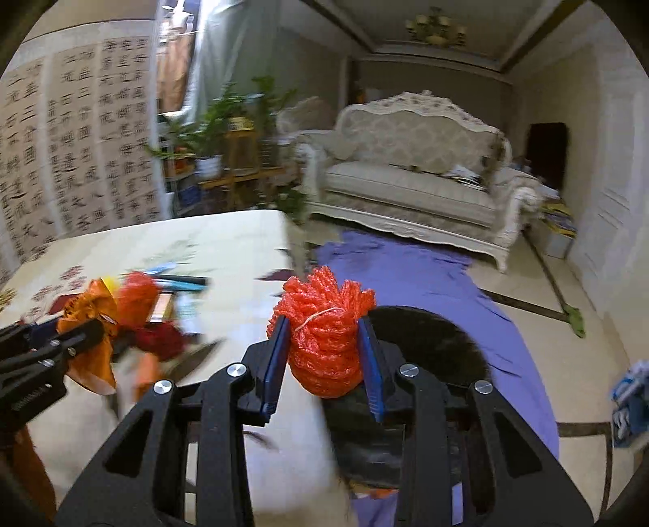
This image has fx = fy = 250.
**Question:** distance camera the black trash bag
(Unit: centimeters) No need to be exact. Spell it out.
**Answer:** thirty-seven centimetres

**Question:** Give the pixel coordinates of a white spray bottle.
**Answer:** no white spray bottle in view

